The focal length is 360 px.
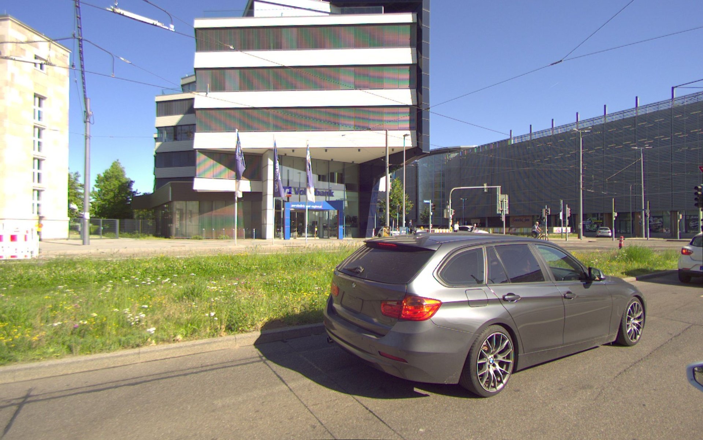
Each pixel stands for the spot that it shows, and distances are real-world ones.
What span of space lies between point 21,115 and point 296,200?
21.5 metres

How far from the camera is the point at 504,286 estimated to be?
343 cm

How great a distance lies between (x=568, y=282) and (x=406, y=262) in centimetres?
231

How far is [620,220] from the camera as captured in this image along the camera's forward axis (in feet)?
237

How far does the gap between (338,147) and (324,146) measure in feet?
4.61

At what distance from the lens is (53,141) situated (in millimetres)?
29268

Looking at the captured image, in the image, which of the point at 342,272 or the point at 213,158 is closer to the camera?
the point at 342,272

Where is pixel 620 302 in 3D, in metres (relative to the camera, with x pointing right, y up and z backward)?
(3.36, -0.97, -4.55)

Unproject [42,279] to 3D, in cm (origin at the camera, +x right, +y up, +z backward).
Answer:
(-669, -116, -774)

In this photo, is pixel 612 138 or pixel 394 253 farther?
pixel 612 138

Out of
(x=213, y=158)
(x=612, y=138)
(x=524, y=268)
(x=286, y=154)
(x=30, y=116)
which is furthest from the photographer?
(x=612, y=138)

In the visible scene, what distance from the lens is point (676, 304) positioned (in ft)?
23.0

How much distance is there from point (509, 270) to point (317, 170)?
3669cm

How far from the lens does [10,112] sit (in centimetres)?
2590

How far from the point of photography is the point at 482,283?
13.4 ft

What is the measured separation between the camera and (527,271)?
12.4 ft

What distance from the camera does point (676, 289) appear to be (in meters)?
8.69

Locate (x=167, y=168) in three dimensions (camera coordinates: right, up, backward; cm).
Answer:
(-2731, 756, -5282)

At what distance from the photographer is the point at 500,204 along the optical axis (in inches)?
1719

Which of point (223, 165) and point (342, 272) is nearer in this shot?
point (342, 272)

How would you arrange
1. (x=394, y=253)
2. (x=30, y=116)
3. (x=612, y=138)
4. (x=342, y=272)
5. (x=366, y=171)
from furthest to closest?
(x=612, y=138) > (x=366, y=171) > (x=30, y=116) > (x=342, y=272) > (x=394, y=253)

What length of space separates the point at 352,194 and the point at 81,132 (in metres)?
26.0

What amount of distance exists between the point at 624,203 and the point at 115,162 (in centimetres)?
10000
